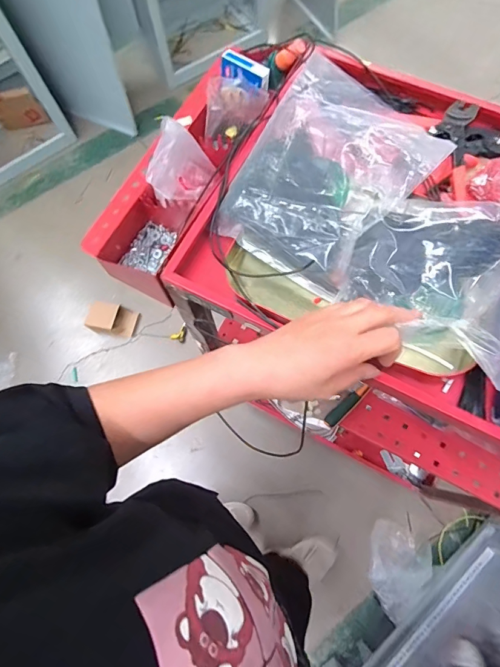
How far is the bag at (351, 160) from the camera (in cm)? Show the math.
Edge pixels: (381, 99), (268, 265)
Physical size ~ 24.1 cm
Size in the image = sqrt((381 - 268)**2 + (265 - 99)**2) = 201 px
Focal length ~ 380 px
Distance = focal length * physical size / size in the image = 380 * 24.1 / 201 = 45.6 cm
